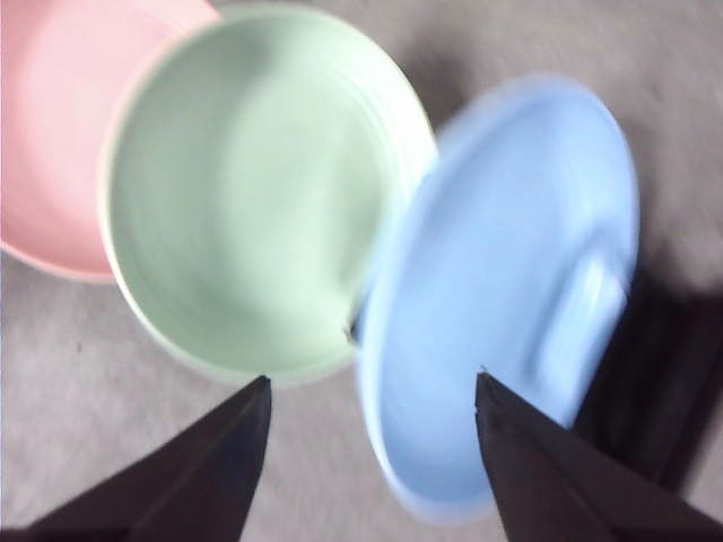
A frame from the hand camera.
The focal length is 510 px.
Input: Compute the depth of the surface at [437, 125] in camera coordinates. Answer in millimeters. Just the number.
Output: 369
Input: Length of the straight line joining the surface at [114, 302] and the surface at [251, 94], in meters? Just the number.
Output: 0.224
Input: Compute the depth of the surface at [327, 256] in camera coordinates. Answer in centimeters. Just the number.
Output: 32.4
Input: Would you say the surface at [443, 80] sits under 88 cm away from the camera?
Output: yep
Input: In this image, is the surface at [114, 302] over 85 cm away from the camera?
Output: nope
